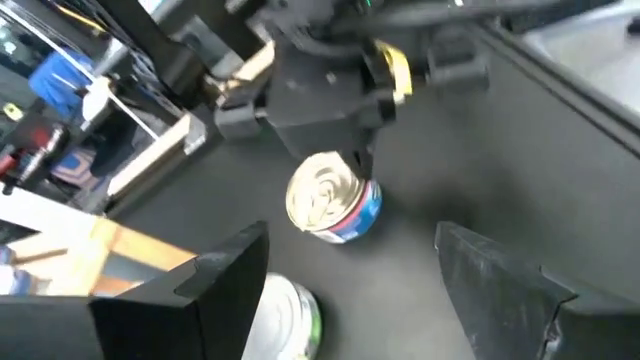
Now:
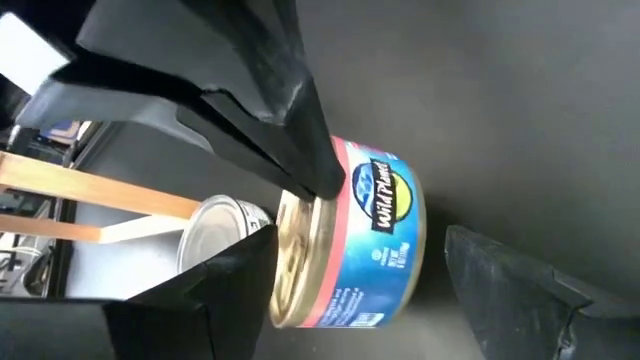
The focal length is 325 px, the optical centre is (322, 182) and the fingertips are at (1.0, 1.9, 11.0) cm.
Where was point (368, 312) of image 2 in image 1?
out of view
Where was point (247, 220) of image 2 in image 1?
[301, 300]
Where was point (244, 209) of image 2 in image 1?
[298, 290]
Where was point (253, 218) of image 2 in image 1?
[304, 298]
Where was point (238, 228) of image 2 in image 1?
[292, 310]
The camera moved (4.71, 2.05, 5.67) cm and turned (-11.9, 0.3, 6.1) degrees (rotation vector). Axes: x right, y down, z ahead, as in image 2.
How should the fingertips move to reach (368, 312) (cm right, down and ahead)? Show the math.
Same point in image 1: out of view, so can't triangulate
Depth ≈ 11.8 cm
Right of the camera = (x − centre x) × depth / focal length = (368 − 322) × 11.8 / 325 = 1.7 cm
Down from the camera = (y − centre y) × depth / focal length = (312 − 182) × 11.8 / 325 = 4.7 cm
Offset = (right, down, depth) − fingertips = (1.7, 4.7, 11.8) − (1.0, 1.9, 11.0) = (0.7, 2.8, 0.8) cm
Between the fingers? no
